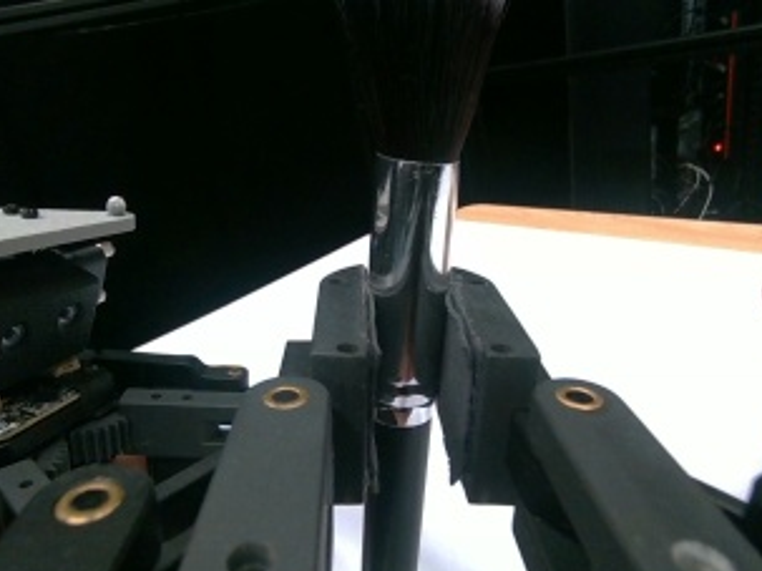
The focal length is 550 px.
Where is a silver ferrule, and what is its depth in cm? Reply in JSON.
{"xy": [416, 184], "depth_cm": 8.1}
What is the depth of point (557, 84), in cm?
129.3
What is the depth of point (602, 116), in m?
1.36
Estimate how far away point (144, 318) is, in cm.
111.8
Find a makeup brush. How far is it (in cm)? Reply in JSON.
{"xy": [421, 38], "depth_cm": 7.2}
